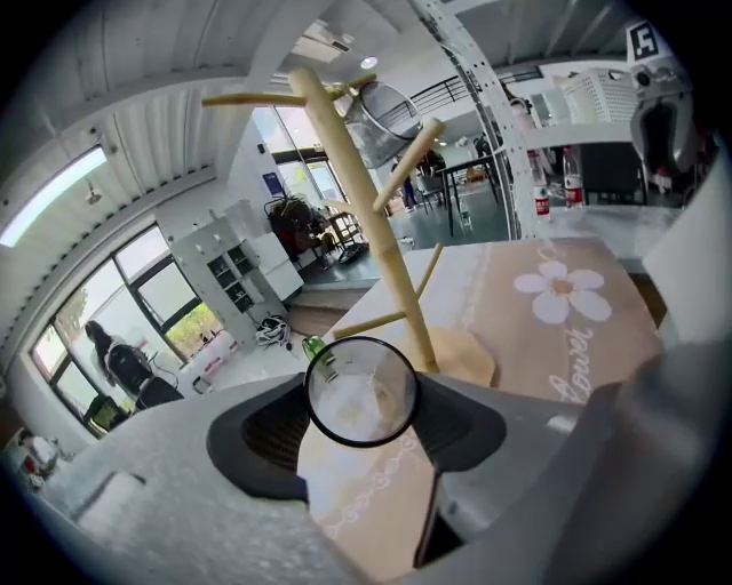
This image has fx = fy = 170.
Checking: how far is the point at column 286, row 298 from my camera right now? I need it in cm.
277.0 cm.
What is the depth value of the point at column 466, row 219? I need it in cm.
219.4 cm.
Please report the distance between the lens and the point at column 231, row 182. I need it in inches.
92.8 in.
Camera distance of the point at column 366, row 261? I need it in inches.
97.3 in.
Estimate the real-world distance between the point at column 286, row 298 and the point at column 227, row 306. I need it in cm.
94.8 cm.
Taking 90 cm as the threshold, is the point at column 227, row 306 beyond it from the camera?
Yes.
